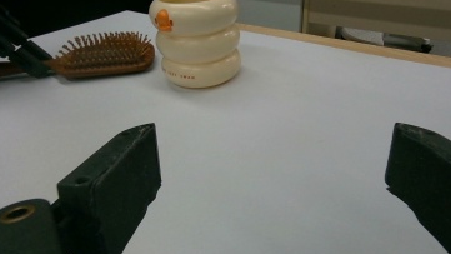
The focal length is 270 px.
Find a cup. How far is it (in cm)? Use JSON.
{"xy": [194, 14], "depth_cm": 28.0}
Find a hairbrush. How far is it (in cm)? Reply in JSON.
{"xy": [109, 53], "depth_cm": 36.8}
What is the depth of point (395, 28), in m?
1.280
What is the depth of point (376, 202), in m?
0.194
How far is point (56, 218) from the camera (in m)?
0.062
